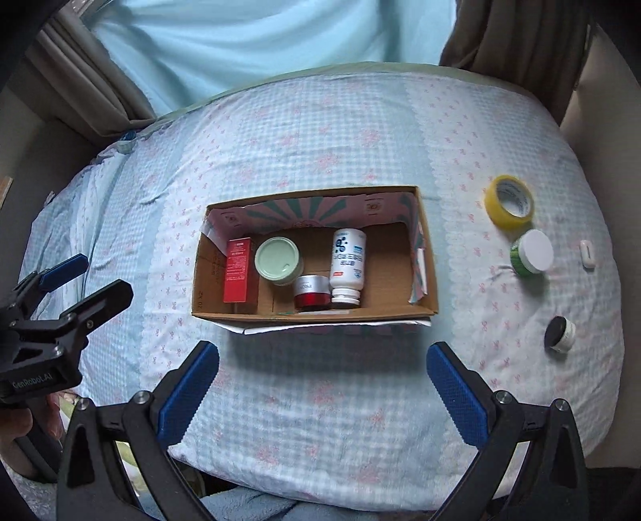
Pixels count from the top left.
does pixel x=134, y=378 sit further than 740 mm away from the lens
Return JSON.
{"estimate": false}
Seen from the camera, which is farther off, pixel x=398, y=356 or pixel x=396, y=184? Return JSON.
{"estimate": "pixel x=396, y=184"}
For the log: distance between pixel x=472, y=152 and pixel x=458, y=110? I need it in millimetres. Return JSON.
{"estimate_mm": 142}
